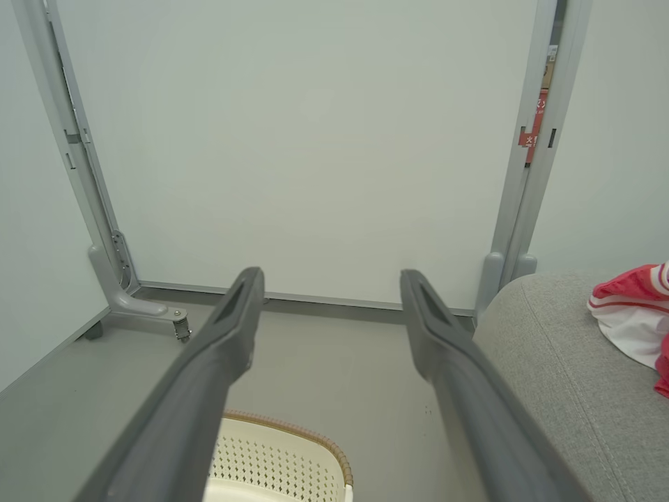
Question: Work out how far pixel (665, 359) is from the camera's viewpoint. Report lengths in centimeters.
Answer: 29.0

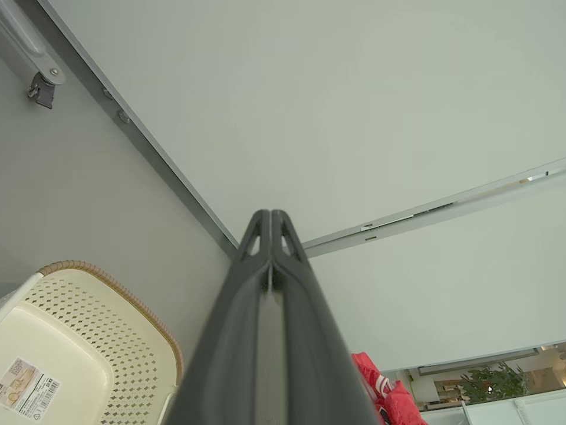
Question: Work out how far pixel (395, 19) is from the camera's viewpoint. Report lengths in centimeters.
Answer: 55.3

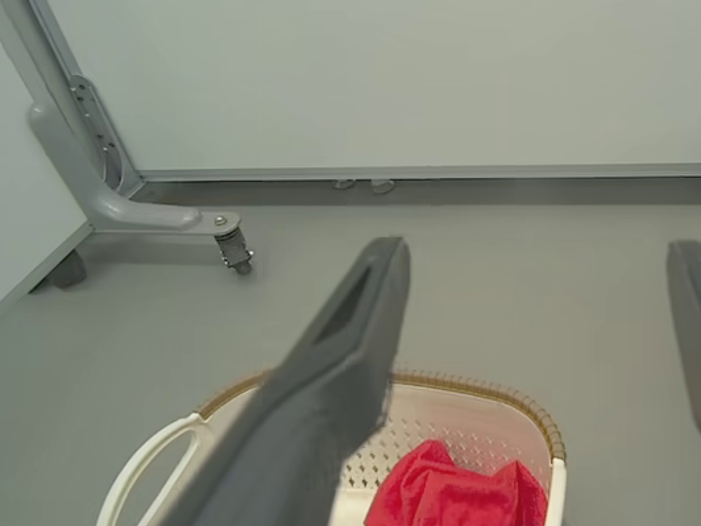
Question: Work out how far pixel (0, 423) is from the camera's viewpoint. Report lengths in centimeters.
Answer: 85.8

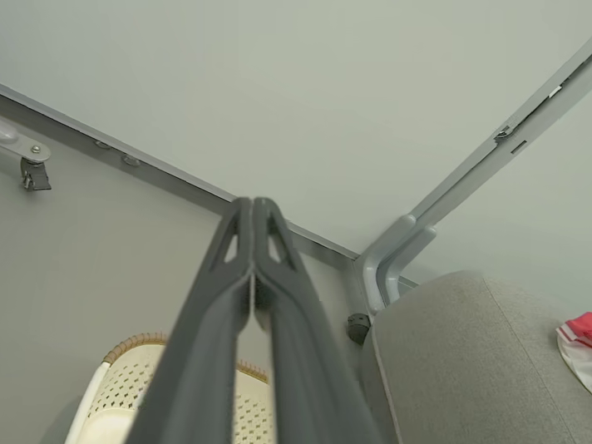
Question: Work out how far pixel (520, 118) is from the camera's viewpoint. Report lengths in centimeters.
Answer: 81.5

